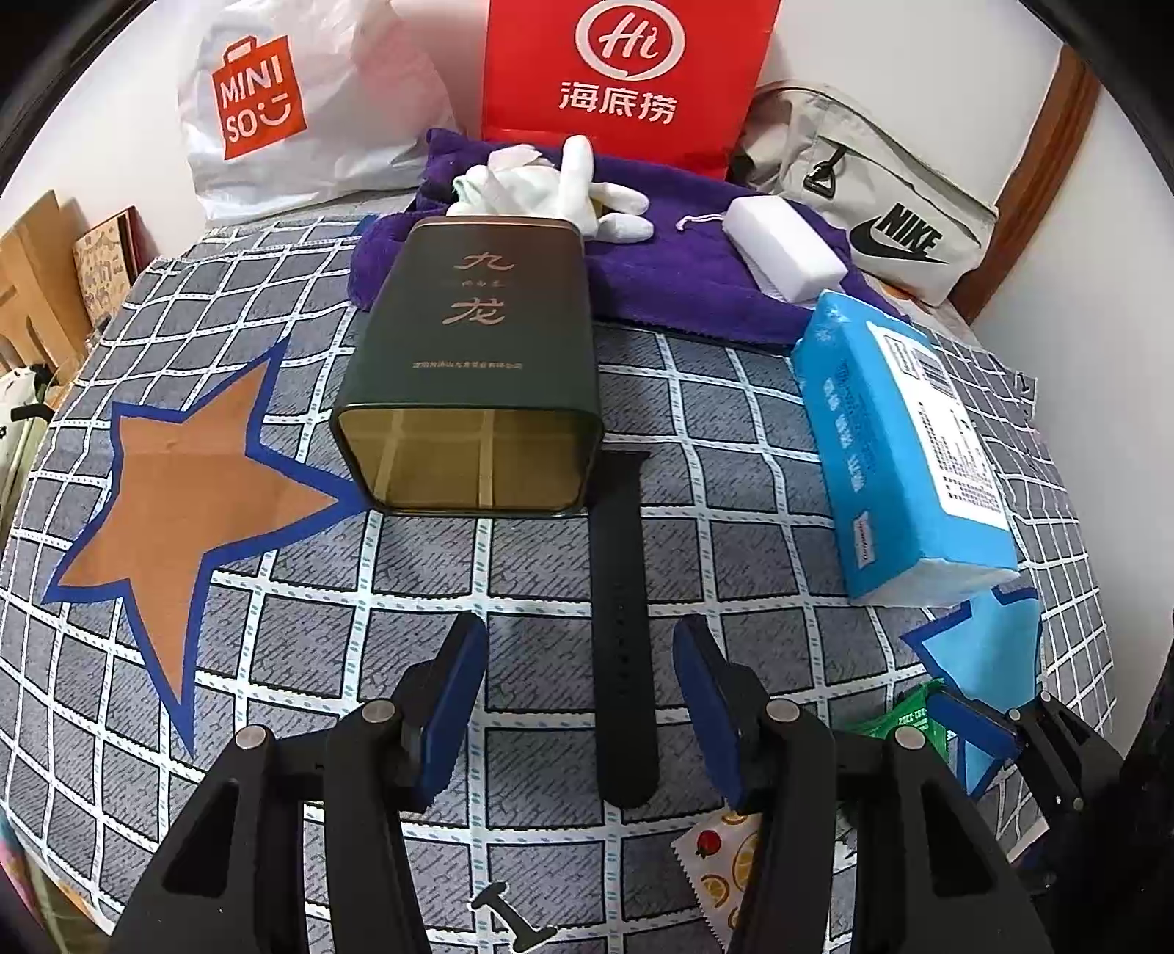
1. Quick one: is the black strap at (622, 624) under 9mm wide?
no
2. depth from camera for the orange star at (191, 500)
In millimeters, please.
142mm
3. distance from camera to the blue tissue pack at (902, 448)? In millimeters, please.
146mm
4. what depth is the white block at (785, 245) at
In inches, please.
9.0in
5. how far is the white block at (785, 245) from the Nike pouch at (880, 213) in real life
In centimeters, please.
21.4cm
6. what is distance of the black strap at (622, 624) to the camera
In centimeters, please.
15.3cm
